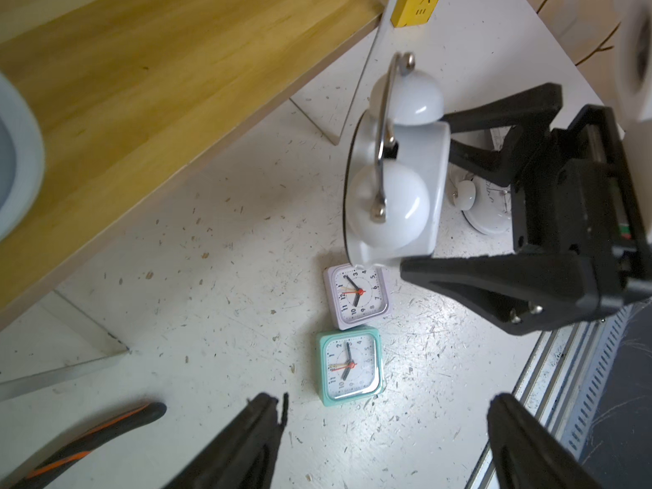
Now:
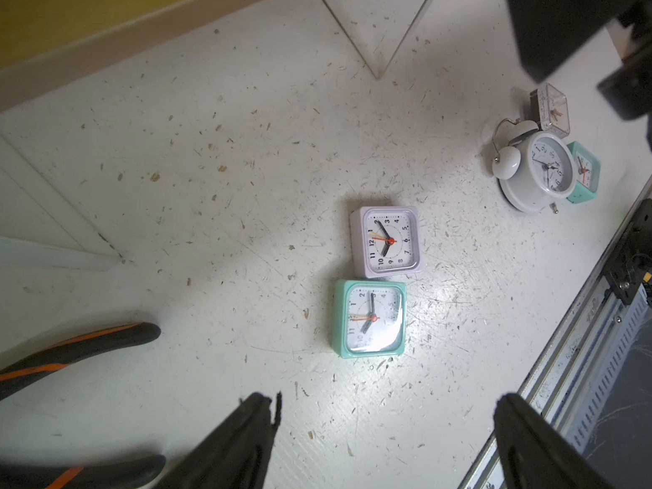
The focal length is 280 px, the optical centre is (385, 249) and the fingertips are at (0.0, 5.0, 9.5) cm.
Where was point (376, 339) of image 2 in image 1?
[356, 383]
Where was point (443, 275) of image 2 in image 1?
[417, 309]
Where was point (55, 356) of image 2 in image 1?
[83, 445]
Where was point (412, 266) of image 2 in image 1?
[383, 310]
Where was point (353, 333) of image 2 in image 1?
[334, 381]
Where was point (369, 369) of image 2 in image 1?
[356, 409]
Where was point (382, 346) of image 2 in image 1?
[362, 389]
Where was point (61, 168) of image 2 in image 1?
[73, 284]
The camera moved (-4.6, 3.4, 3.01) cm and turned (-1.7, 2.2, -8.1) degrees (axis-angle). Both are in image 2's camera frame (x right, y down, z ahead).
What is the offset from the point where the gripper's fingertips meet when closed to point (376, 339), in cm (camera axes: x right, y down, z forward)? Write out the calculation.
Same point in image 1: (356, 383)
Lens distortion: small
With the camera's turn undone = (356, 383) rotated by (1.7, -2.2, 8.1) degrees = (328, 368)
Disparity in x = 328 - 376 = -48 px
Pixels from centre = 328 - 385 = -57 px
Depth = (focal length * move right - pixels from centre * move ahead) / disparity = (280 * (-4.6) - (-57) * 3.01) / (-48) = (-1288 - (-171.57)) / (-48) = -1116.43 / (-48) = 23.3 cm
Right of the camera ≈ -0.7 cm
Down from the camera ≈ 7.1 cm
Offset = (right, down, depth) - fingertips = (-0.7, 7.1, 23.3) - (0.0, 5.0, 9.5) = (-0.7, 2.1, 13.8) cm
Between the fingers? no
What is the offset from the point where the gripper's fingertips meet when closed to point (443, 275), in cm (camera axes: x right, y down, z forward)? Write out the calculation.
Same point in image 1: (417, 309)
Lens distortion: small
With the camera's turn undone = (417, 309) rotated by (1.7, -2.2, 8.1) degrees = (398, 303)
Disparity in x = 398 - 443 = -45 px
Pixels from centre = 398 - 385 = 13 px
Depth = (focal length * move right - pixels from centre * move ahead) / disparity = (280 * (-4.6) - 13 * 3.01) / (-45) = (-1288 - 39.13) / (-45) = -1327.13 / (-45) = 29.5 cm
Right of the camera ≈ 6.1 cm
Down from the camera ≈ 2.6 cm
Offset = (right, down, depth) - fingertips = (6.1, 2.6, 29.5) - (0.0, 5.0, 9.5) = (6.1, -2.4, 20.0) cm
Between the fingers? no
